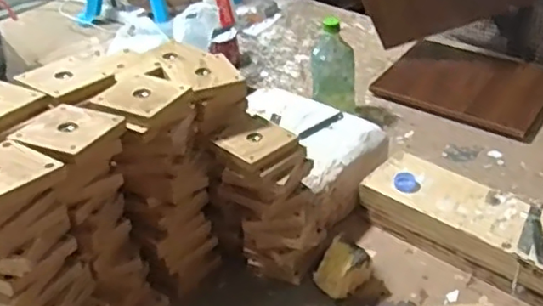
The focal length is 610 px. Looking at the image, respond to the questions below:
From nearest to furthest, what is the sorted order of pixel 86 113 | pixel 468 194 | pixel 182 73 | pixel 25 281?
pixel 25 281
pixel 86 113
pixel 182 73
pixel 468 194

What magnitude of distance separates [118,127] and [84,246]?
0.436 feet

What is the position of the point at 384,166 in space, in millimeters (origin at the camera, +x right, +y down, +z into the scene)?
(176, 21, 938)

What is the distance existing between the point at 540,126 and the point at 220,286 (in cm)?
66.9

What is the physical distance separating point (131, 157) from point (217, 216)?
0.597 feet

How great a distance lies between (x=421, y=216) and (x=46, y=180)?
503 mm

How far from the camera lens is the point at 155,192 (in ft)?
2.482

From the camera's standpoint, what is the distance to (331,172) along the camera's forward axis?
0.896 metres

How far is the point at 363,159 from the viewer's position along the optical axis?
95.8 centimetres

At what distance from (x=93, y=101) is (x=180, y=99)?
0.096 m

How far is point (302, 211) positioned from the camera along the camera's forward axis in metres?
0.820

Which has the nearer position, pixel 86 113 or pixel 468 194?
pixel 86 113

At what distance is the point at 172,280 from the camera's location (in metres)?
0.814

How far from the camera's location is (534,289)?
0.762 metres

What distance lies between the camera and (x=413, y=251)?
89.0 centimetres

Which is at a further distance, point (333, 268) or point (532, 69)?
point (532, 69)

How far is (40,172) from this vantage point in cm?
57.7

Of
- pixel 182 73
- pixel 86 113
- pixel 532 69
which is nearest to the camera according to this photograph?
pixel 86 113

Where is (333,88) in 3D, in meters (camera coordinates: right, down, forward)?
(0.116, -0.119, 1.132)

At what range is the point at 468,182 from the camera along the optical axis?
0.891m

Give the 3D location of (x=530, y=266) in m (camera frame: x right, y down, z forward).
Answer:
(0.337, 0.148, 0.761)

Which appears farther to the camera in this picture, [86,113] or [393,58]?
[393,58]

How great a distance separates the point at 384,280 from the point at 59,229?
440 mm
